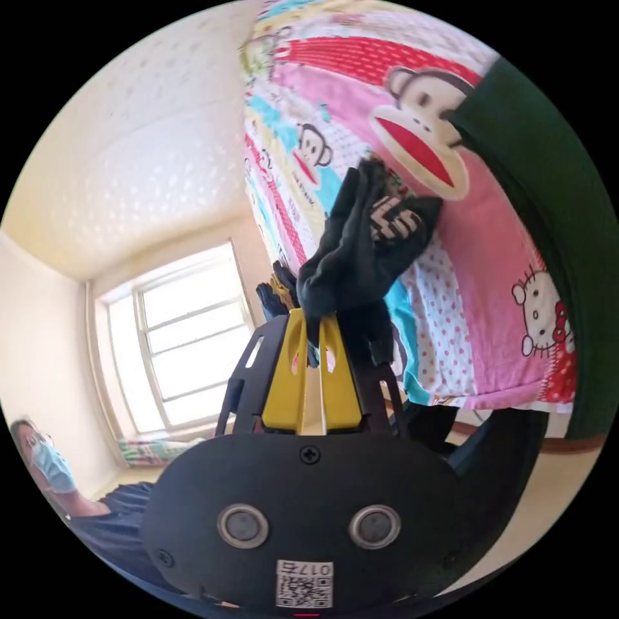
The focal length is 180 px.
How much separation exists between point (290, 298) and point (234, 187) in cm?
122.4

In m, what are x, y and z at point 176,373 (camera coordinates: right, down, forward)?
(-1.362, 0.592, 1.480)

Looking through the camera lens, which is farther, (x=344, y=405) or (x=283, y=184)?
(x=283, y=184)

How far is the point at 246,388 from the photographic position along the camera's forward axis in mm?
69

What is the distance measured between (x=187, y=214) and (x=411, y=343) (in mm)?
1880

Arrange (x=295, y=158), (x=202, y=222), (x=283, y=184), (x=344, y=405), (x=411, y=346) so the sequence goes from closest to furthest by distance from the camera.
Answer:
(x=344, y=405) → (x=411, y=346) → (x=295, y=158) → (x=283, y=184) → (x=202, y=222)

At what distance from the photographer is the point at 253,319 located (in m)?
1.518

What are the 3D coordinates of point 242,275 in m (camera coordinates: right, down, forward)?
(-0.618, -0.368, 1.547)

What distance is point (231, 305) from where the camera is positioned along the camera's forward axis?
1680 mm

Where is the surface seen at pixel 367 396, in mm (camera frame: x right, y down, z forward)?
(23, 33, 66)

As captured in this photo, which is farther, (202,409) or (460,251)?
(202,409)

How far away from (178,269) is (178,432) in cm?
167.1

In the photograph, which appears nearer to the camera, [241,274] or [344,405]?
[344,405]

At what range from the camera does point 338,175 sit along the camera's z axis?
301 millimetres

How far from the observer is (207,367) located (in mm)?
1549

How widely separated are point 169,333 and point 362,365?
6.794 feet

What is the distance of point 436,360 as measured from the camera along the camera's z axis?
0.215 m

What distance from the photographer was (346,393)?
0.067 metres

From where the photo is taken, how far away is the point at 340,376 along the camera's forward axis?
0.243 ft

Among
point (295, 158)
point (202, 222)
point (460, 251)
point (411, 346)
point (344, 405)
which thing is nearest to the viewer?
point (344, 405)

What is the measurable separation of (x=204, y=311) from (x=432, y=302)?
185.4 cm

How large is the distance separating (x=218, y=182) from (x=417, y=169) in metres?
1.554

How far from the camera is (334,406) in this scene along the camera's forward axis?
0.208ft
